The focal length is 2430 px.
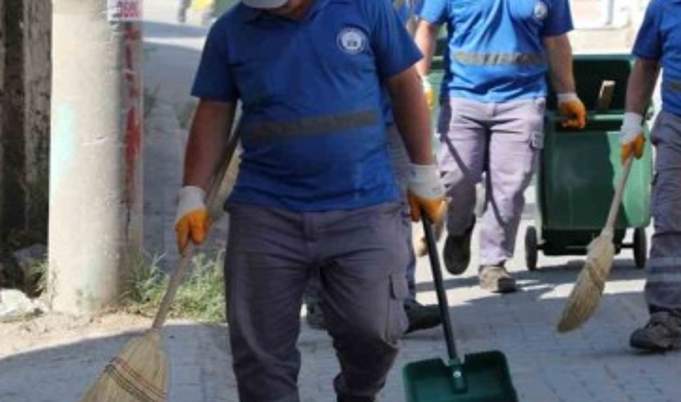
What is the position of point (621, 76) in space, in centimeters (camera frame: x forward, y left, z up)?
(1299, -151, 67)

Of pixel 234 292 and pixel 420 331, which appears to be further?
pixel 420 331

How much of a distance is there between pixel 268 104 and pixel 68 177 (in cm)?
326

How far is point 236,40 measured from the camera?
720cm

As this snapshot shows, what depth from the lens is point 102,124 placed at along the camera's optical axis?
10.3 meters

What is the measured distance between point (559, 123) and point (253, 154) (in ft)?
15.9

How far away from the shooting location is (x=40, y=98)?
12149mm

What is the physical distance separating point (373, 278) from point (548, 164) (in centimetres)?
497

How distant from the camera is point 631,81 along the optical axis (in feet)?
34.0

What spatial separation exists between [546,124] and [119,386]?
5557mm

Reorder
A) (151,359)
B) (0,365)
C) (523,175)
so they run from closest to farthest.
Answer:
(151,359)
(0,365)
(523,175)

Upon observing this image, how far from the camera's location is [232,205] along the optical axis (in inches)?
287

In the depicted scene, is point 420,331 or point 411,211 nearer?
point 411,211

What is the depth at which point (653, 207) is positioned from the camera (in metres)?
10.0

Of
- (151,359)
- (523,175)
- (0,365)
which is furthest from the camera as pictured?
(523,175)

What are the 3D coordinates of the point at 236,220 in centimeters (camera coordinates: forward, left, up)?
(728, 31, -6)

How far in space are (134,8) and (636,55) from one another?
2.13 meters

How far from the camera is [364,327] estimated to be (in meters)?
7.26

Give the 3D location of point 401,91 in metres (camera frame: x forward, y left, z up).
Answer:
(7.33, -0.18, 0.33)

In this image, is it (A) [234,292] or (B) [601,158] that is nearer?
(A) [234,292]

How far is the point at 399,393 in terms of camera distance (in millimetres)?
9268

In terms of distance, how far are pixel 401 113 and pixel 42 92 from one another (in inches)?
203

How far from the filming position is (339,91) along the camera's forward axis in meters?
7.17
